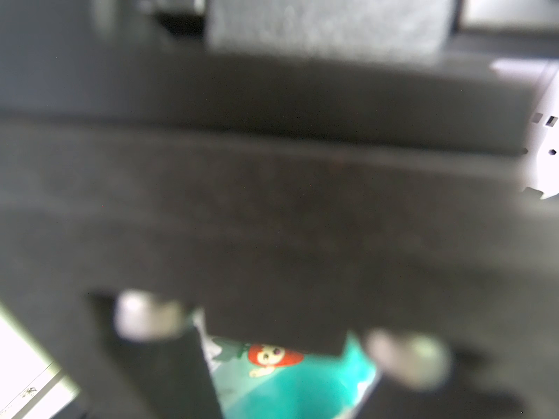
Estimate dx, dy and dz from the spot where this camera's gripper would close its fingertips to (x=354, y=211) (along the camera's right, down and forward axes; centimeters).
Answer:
(1.4, -4.9, -6.4)

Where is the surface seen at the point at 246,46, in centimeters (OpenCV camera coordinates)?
(-0.4, -2.0, 3.0)

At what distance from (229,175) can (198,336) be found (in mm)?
48

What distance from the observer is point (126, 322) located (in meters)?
0.045

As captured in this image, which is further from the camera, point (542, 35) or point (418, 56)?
point (542, 35)

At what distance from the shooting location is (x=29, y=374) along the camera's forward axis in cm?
22.8

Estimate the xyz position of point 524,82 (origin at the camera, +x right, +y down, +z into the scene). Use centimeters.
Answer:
(2.9, -1.4, 3.0)

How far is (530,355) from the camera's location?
3.9 centimetres

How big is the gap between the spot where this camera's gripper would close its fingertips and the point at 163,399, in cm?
4.8

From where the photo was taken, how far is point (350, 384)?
0.239ft

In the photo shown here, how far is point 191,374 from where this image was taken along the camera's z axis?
0.196ft

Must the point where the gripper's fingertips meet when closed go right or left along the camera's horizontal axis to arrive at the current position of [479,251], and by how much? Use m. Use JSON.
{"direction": "right", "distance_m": 0.031}

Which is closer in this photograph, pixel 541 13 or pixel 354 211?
pixel 354 211

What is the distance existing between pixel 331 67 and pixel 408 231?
23mm

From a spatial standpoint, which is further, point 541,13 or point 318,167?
point 541,13

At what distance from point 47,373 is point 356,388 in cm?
32.9

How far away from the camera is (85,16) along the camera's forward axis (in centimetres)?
2.9

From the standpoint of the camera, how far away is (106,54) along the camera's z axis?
3.0 centimetres

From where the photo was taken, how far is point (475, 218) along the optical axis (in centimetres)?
3.1

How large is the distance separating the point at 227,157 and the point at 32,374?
0.353 meters

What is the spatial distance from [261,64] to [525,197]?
0.036m

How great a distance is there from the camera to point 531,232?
0.101 feet

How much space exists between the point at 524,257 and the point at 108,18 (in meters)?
0.062

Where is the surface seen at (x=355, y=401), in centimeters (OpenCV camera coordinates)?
(2.2, 5.2, 7.0)
